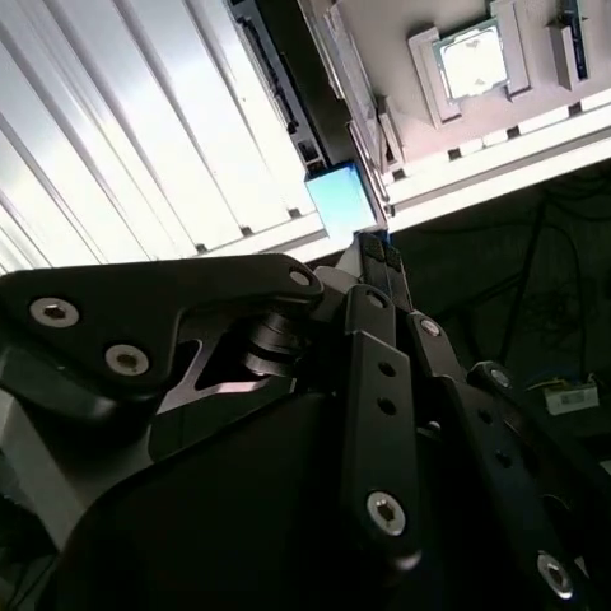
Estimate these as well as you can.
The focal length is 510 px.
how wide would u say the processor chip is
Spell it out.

four centimetres

